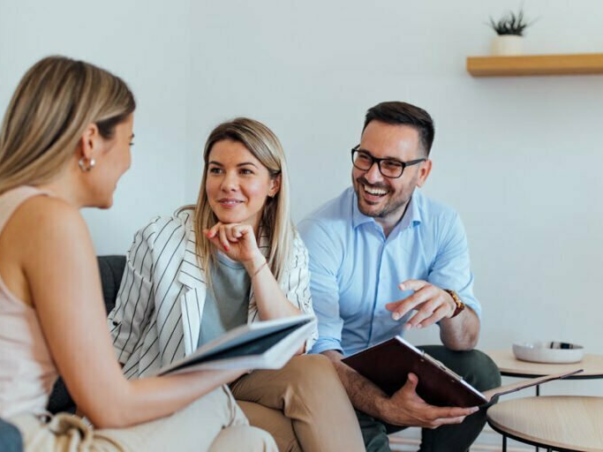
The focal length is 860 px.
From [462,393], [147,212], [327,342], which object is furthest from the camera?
[147,212]

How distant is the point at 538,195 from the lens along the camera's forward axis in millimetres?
3231

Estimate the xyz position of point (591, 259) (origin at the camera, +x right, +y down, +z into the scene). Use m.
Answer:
(1.09, 0.12, 3.19)

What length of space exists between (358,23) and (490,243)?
3.31 feet

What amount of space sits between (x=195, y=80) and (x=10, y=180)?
233cm

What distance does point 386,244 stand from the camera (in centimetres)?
259

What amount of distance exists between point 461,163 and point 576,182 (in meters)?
0.44

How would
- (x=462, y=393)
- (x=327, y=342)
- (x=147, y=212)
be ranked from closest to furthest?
(x=462, y=393), (x=327, y=342), (x=147, y=212)

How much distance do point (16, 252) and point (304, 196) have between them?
2275mm

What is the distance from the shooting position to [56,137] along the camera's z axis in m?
1.33

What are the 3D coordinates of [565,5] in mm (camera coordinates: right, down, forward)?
(989, -826, 3185)

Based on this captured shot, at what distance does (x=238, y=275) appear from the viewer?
83.2 inches

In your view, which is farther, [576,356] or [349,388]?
[576,356]

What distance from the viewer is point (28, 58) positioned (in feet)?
7.80

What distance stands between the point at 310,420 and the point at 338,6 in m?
2.08

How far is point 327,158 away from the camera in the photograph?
342 centimetres

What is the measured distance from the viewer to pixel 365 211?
8.40ft

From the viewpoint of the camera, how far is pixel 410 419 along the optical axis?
203cm

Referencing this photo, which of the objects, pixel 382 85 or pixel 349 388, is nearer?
pixel 349 388

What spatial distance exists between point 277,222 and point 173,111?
4.47ft

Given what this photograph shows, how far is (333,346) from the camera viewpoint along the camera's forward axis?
2368mm

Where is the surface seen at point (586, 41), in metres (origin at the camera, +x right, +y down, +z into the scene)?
(1.06, -0.69, 3.16)

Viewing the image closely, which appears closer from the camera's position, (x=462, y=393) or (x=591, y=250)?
(x=462, y=393)
